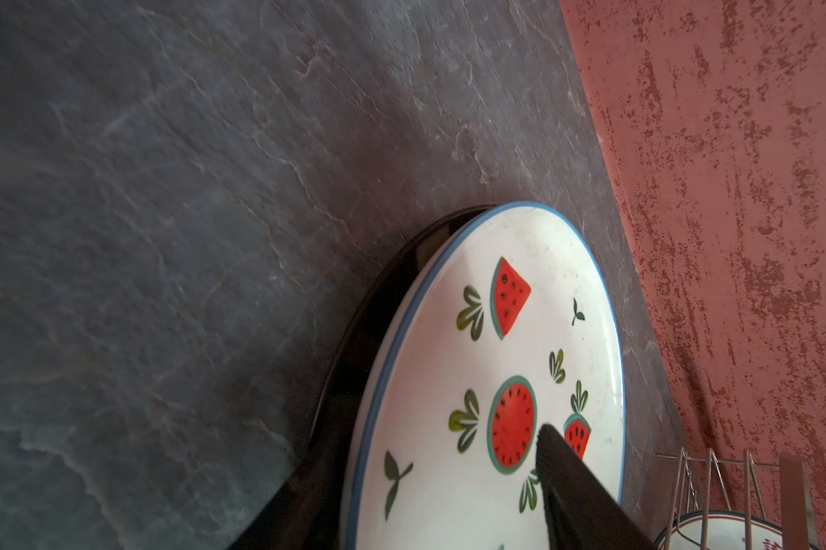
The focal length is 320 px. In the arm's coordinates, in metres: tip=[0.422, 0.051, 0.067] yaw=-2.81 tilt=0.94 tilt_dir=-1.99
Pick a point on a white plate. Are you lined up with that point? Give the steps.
White plate: pixel (435, 486)
Spot straight below the gripper: (398, 425)
Gap right in the image ~ 0.020 m
Gap up in the image ~ -0.025 m
Image right, in the arm's axes = (cos(yaw), sin(yaw)) = (cos(-2.81), sin(-2.81)) = (-0.946, -0.326)
Image up, in the arm's axes = (-sin(yaw), cos(yaw)) = (0.326, -0.946)
Move = gap right * image right + gap up * image up = 0.020 * (-0.946, -0.326) + (-0.025) * (0.326, -0.946) = (-0.027, 0.017) m
Target = tip + move = (0.422, 0.051) + (-0.027, 0.017) = (0.395, 0.068) m
Length of the move = sqrt((-0.027)**2 + 0.017**2) = 0.032 m
Lined up (within 0.02 m)? 0.032 >= 0.02, so no
